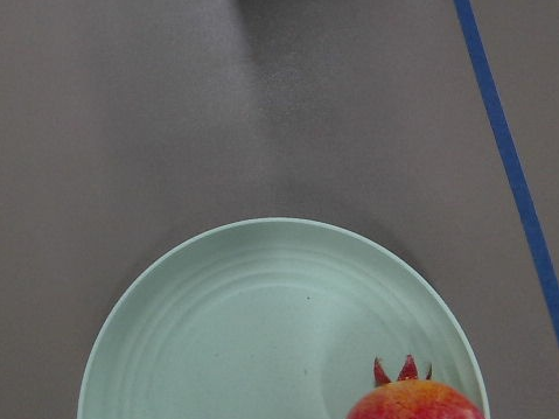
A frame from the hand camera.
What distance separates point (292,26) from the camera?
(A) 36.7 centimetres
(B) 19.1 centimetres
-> (A) 36.7 centimetres
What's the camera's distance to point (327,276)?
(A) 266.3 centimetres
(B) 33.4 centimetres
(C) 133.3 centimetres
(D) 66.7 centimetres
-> (B) 33.4 centimetres
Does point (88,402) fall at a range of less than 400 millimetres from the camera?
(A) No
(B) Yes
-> (B) Yes
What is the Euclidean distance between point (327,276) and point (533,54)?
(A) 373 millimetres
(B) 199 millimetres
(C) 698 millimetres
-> (B) 199 millimetres
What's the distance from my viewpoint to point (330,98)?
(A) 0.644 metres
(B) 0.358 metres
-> (B) 0.358 metres
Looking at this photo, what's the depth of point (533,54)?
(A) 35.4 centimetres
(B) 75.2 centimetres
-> (A) 35.4 centimetres
